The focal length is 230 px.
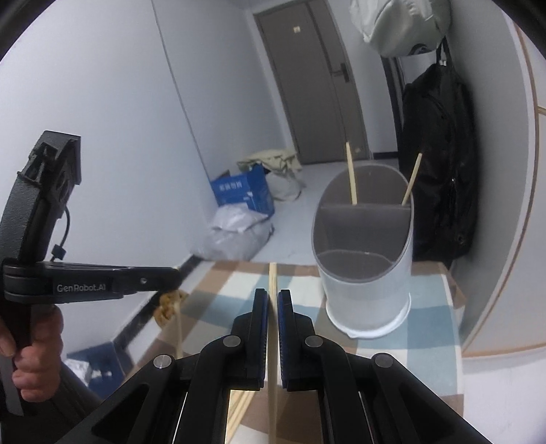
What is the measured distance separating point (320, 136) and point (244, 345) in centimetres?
258.1

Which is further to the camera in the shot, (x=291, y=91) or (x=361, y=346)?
(x=291, y=91)

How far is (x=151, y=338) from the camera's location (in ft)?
2.71

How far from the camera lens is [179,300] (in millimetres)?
899

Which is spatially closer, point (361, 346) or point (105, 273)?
point (105, 273)

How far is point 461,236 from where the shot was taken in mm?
341

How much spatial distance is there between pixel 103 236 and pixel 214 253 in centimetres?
60.6

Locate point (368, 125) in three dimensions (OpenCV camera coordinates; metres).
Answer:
(1.004, -1.041, 2.092)

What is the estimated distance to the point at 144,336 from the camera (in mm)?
849

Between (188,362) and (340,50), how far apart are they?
8.524ft

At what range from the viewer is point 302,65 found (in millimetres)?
2007

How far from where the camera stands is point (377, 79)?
1.78m

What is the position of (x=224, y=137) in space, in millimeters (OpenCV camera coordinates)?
(-357, -635, 1585)

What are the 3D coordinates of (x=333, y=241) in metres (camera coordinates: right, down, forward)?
(0.067, 0.021, 0.245)

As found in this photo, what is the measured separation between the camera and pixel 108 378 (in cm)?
49.5

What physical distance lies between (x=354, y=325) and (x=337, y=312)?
2.6 cm

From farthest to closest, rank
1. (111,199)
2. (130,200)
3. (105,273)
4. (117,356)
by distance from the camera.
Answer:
(130,200)
(111,199)
(117,356)
(105,273)

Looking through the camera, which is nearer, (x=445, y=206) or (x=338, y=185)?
(x=338, y=185)

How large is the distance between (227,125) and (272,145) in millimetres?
732

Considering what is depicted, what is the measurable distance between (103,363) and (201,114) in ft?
4.96

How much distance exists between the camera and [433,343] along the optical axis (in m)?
0.18

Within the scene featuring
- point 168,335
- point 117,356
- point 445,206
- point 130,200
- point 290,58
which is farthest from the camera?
point 290,58

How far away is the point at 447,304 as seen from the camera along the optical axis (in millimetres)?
220
